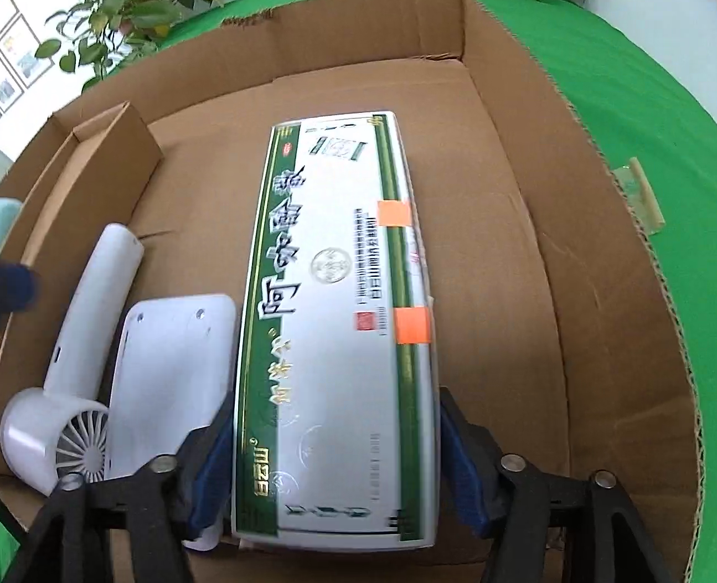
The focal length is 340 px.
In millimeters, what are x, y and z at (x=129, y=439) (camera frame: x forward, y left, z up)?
(114, 100, -65)

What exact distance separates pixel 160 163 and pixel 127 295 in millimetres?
135

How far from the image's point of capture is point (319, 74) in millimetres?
261

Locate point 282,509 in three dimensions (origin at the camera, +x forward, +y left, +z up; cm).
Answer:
(7.8, 2.0, -6.0)

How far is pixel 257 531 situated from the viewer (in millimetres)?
76

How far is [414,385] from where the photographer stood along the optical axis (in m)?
0.095

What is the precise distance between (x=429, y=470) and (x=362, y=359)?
3.8 cm

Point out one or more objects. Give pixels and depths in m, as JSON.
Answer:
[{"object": "medicine carton", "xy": [335, 321], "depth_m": 0.103}, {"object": "corrugated cardboard box", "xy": [584, 266], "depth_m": 0.113}, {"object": "smooth white plastic handheld fan", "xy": [75, 366], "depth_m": 0.126}]

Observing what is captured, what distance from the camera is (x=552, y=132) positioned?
0.124 meters

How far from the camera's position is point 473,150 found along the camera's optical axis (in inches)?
7.54

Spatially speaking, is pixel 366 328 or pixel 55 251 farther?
pixel 55 251

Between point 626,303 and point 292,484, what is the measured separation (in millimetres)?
117

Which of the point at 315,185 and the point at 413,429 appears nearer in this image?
the point at 413,429

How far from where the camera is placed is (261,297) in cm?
10.9

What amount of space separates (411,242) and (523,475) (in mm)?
81

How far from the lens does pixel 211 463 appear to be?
0.072 metres

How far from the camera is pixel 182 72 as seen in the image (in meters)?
0.247

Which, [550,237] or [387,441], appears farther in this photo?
[550,237]
